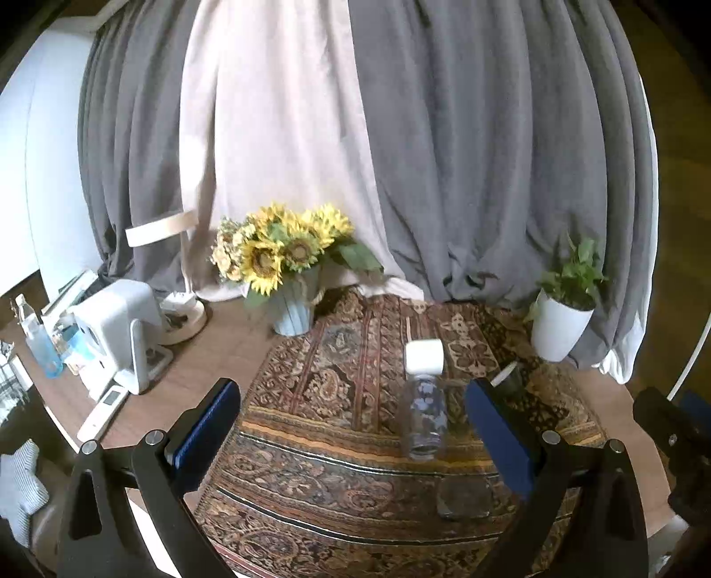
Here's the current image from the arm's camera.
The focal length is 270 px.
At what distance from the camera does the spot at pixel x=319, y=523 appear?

24.8 cm

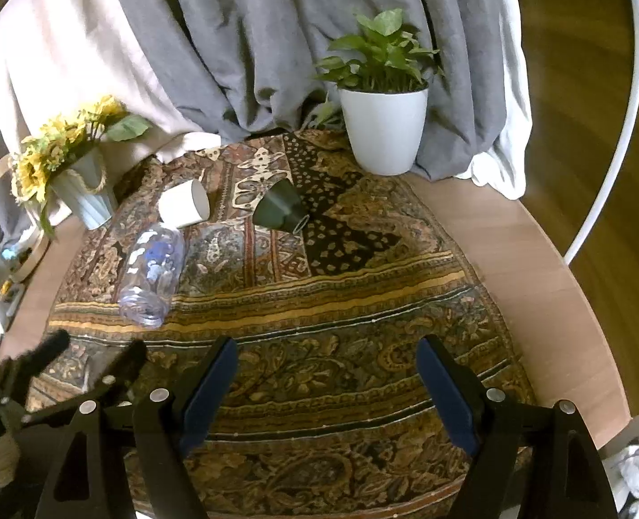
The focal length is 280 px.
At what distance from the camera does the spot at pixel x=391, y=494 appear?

15.1 cm

